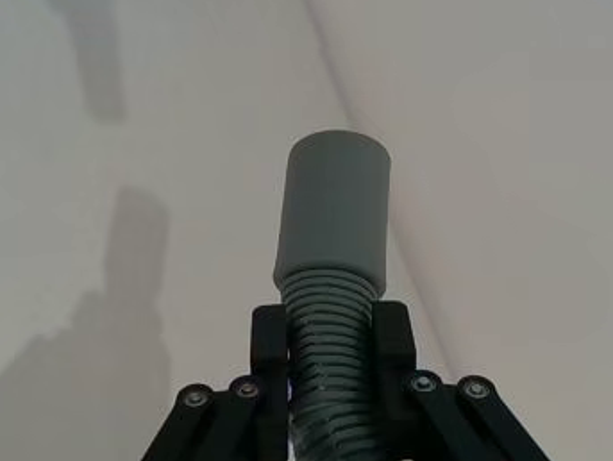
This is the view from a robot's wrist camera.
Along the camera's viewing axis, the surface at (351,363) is 15.3 cm out.
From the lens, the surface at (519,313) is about 46.7 cm away.
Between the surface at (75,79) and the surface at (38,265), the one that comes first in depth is the surface at (38,265).
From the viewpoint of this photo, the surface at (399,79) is 52.3 cm away.
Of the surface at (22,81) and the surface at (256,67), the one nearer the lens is the surface at (22,81).
